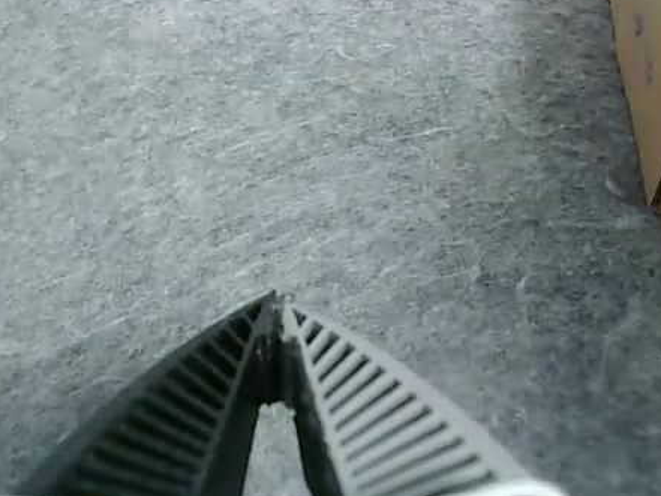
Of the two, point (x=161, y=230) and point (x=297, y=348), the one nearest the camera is point (x=297, y=348).
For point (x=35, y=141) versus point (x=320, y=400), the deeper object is point (x=35, y=141).
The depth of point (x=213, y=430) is 96 millimeters.
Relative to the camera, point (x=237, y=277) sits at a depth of 219 millimeters.
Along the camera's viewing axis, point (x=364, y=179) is 237 millimeters out.
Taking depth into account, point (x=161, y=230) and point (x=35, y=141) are 75 millimeters apart.
